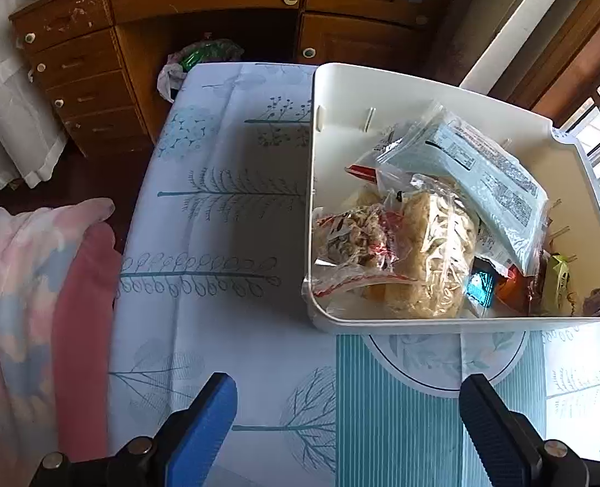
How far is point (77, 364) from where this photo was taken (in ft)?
1.322

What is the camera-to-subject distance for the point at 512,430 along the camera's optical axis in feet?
0.220

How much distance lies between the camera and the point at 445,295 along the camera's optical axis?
0.214m

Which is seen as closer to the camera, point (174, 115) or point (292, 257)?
point (292, 257)

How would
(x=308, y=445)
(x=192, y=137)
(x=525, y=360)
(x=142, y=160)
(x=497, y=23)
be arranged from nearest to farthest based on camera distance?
(x=308, y=445) → (x=525, y=360) → (x=192, y=137) → (x=497, y=23) → (x=142, y=160)

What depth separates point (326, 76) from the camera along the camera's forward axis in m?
0.296

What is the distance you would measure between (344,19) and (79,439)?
0.992 meters

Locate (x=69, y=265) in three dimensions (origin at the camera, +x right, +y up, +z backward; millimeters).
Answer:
(-353, -19, -427)

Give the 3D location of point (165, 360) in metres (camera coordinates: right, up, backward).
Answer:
(-0.117, -0.094, -0.257)

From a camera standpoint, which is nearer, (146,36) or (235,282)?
(235,282)

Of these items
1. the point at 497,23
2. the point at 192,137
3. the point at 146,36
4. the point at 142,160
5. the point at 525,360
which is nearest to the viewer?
the point at 525,360

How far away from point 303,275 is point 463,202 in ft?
0.485

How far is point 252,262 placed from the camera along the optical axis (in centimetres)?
29.7

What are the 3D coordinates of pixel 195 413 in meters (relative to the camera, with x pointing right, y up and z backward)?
(-0.032, -0.048, -0.086)

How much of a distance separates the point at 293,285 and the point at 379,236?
108 mm

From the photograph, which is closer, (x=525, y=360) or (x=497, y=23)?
(x=525, y=360)

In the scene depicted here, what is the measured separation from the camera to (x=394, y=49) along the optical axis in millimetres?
769

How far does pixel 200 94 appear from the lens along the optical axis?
0.384m

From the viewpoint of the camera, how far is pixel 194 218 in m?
0.312

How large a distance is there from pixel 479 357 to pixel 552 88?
24.20 inches

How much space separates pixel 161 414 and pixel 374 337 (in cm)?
19.5

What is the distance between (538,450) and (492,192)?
22.6cm

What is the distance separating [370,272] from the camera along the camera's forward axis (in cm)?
19.8
